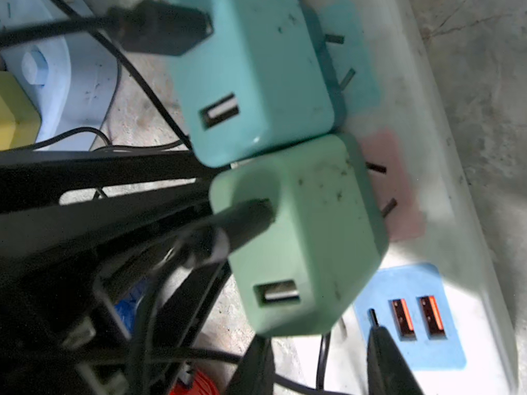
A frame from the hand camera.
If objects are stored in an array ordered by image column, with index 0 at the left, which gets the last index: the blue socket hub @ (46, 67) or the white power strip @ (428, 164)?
the white power strip
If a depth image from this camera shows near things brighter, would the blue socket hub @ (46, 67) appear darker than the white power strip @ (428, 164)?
yes
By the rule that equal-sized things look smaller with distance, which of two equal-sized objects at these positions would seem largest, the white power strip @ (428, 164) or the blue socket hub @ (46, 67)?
the white power strip
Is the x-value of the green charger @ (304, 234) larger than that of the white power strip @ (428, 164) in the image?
no
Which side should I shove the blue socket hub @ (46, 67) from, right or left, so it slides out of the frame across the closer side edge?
right
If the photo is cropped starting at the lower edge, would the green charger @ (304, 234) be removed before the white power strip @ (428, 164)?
yes
